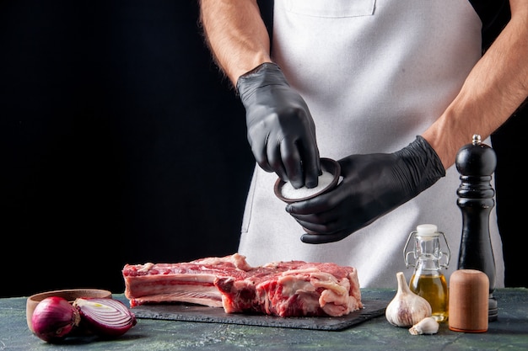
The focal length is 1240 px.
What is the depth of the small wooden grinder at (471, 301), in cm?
166.8
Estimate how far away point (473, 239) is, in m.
1.737
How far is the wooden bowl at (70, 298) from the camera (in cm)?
176.7
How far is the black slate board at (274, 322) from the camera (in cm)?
178.1
